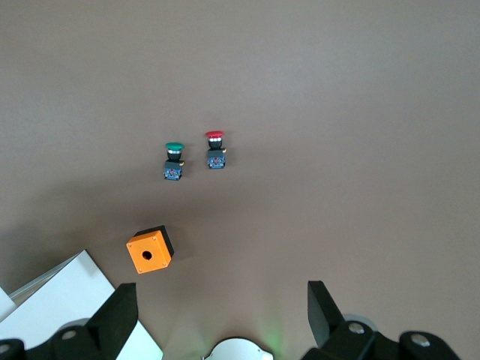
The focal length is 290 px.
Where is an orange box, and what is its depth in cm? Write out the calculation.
Location: (151, 249)
Opposite edges: (144, 230), (157, 269)
Span in the image = sqrt((157 - 144)^2 + (269 - 230)^2) = 41 px
True span ≈ 9.3 cm
Distance = focal length * true span / span in the image = 290 * 9.3 / 41 = 65.8 cm
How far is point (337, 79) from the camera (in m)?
0.599
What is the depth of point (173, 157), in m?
0.627
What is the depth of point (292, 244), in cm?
69.4
